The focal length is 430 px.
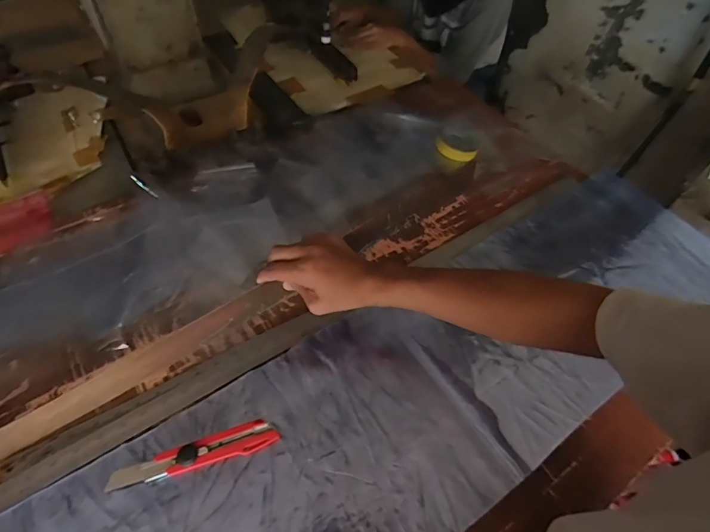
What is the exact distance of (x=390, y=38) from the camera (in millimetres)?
1148

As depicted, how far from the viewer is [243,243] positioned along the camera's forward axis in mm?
662

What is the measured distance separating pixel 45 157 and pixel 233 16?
0.68 m

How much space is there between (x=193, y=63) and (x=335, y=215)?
561mm

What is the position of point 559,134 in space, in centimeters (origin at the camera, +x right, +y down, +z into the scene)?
(70.3, -45.1, 146.0)

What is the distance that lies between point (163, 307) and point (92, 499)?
24.5cm

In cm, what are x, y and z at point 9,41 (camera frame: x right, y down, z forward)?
(-92.4, -60.0, 113.7)

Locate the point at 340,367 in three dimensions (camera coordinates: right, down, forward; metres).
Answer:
(-0.019, 0.135, 0.567)

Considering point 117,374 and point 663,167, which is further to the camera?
point 663,167

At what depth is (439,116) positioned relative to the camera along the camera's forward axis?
92.8 centimetres

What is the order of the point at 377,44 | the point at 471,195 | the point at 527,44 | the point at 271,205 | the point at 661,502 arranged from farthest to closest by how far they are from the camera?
1. the point at 527,44
2. the point at 377,44
3. the point at 471,195
4. the point at 271,205
5. the point at 661,502

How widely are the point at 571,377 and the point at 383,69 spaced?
83.6 cm

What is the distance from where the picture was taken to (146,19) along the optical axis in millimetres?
857

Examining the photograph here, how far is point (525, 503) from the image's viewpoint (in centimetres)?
50.2

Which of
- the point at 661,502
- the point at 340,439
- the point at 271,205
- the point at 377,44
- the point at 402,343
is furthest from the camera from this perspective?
the point at 377,44

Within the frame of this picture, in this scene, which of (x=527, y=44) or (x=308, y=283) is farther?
(x=527, y=44)

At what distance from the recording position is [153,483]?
0.47 m

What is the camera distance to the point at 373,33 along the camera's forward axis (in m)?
1.14

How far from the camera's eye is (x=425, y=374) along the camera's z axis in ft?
1.87

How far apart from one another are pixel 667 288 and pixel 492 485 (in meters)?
0.47

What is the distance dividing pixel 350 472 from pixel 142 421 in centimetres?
25.7

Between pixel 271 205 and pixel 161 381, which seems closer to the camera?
pixel 161 381

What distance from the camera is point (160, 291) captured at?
623 mm
